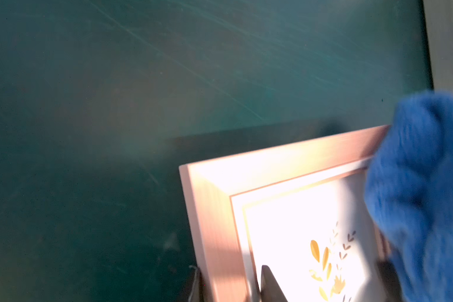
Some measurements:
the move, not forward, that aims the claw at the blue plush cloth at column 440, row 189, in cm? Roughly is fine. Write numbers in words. right: eleven centimetres, then up: three centimetres
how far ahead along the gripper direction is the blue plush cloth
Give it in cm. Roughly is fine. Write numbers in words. two centimetres
